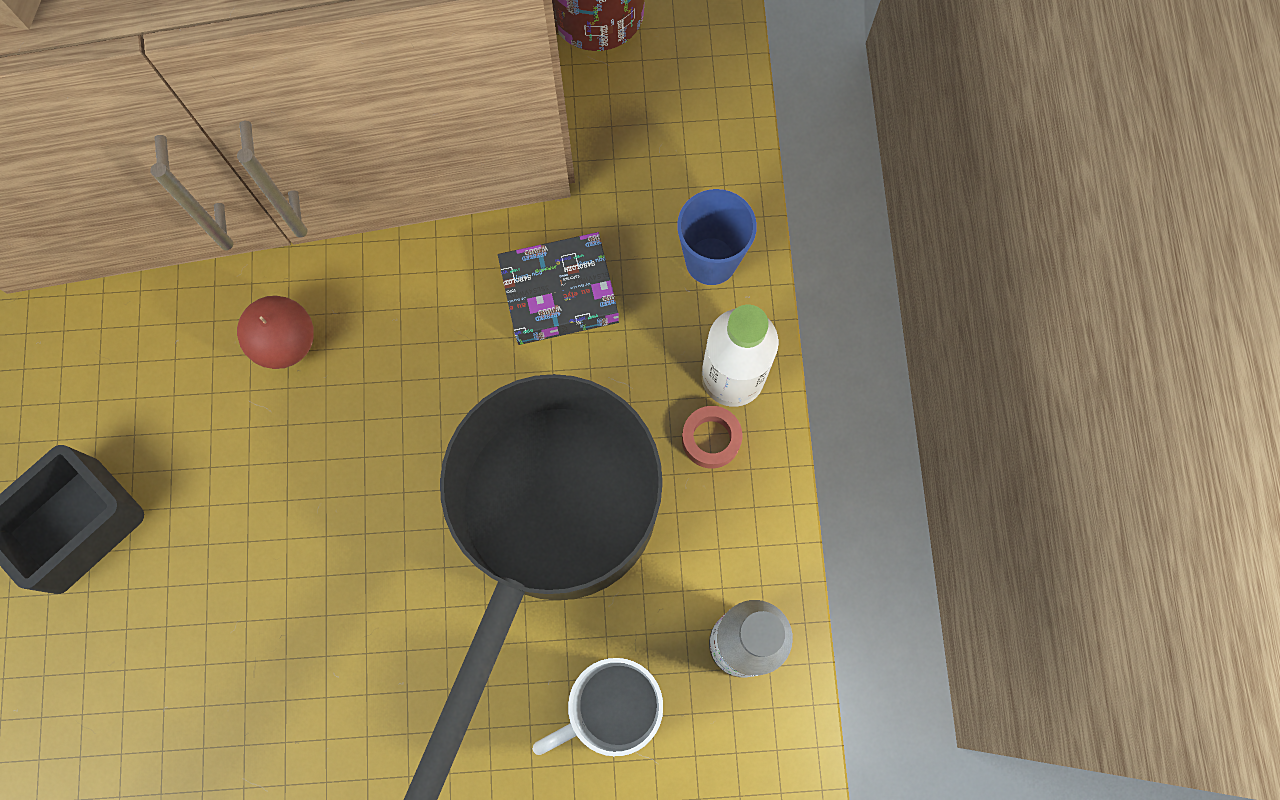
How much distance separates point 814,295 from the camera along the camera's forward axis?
1806 mm

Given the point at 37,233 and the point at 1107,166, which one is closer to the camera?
the point at 37,233

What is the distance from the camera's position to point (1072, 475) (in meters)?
1.15

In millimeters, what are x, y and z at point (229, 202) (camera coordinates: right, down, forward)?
(-330, -159, 926)

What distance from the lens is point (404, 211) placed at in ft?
3.29

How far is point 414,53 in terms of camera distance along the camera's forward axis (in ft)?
2.53

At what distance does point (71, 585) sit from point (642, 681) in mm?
478

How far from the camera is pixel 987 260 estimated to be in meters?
1.37

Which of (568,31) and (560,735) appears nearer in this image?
(560,735)

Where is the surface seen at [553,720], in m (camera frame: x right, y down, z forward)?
(-0.070, 0.258, 0.927)

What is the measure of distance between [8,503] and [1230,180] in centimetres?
96.4

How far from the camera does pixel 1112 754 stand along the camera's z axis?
1.10 meters

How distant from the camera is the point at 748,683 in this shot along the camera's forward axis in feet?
3.06

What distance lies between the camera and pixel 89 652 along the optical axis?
94.0 cm

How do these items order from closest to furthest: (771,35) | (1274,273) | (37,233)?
(1274,273) < (37,233) < (771,35)

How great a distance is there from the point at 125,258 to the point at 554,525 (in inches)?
17.13

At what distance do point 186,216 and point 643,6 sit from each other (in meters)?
0.45
